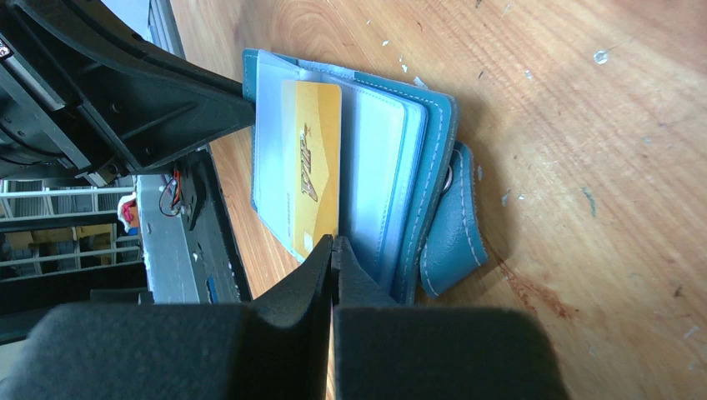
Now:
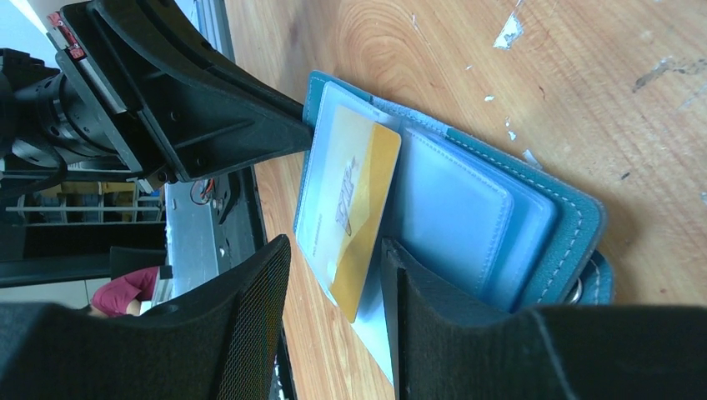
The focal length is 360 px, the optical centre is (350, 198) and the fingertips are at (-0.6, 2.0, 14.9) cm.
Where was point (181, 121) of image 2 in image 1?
[124, 112]
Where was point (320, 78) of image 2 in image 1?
[252, 55]
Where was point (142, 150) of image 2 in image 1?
[87, 145]
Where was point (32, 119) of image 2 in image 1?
out of view
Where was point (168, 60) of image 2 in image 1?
[102, 51]
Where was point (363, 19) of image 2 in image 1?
[288, 3]
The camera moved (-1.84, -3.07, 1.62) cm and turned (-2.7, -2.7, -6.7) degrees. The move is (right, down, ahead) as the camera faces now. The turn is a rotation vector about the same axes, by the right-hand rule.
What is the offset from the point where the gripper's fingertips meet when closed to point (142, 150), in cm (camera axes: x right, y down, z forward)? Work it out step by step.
In image 1: (87, 145)
Lens distortion: small
With the camera's turn undone = (87, 145) rotated by (2.7, 2.7, 6.7) degrees = (118, 101)
Disparity in y = 101 − 150 = -49 px
Pixels from centre = 101 − 198 = -97 px
Depth = (focal length × move down − pixels from centre × move ahead) ÷ disparity = (360 × (-3.07) − (-97) × 1.62) ÷ (-49) = (-1105.2 − (-157.14)) ÷ (-49) = -948.06 ÷ (-49) = 19.3 cm
Right of the camera = (x − centre x) × depth ÷ focal length = (142 − 350) × 19.3 ÷ 360 = -11.2 cm
Down from the camera = (y − centre y) × depth ÷ focal length = (150 − 198) × 19.3 ÷ 360 = -2.6 cm
From the fingertips = (right, down, depth) − fingertips = (-11.2, -2.6, 19.3) − (-0.6, 2.0, 14.9) = (-10.6, -4.6, 4.4) cm
Between the fingers? no
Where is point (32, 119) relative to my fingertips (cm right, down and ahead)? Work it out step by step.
In image 1: out of view, so can't triangulate
Depth by eye ≈ 21.7 cm
Right of the camera ≈ -19.4 cm
Down from the camera ≈ -4.8 cm
From the fingertips = (right, down, depth) − fingertips = (-19.4, -4.8, 21.7) − (-0.6, 2.0, 14.9) = (-18.8, -6.8, 6.8) cm
Between the fingers? no
